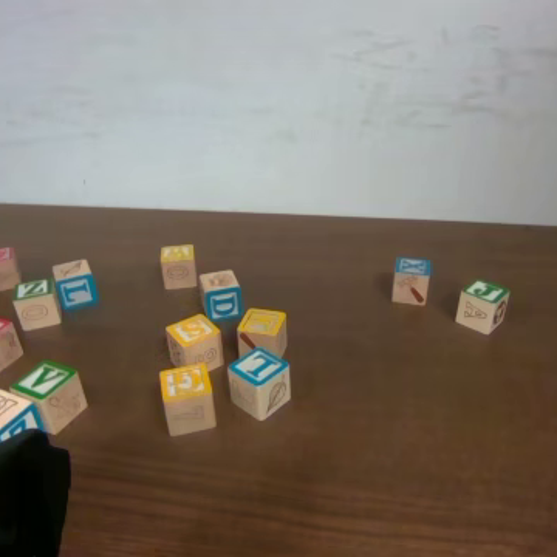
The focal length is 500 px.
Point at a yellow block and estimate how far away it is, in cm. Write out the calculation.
Location: (184, 381)
Edge pixels: (161, 386), (208, 378)
Span in the image = √((208 - 161)² + (386 - 378)²) = 48 px
Physical span ≈ 3.0 cm
Depth = focal length · physical span / span in the image = 500 · 3.0 / 48 = 31.2 cm
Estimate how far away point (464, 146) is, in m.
0.569
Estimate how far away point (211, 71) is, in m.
0.558
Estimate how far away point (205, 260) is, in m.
0.532
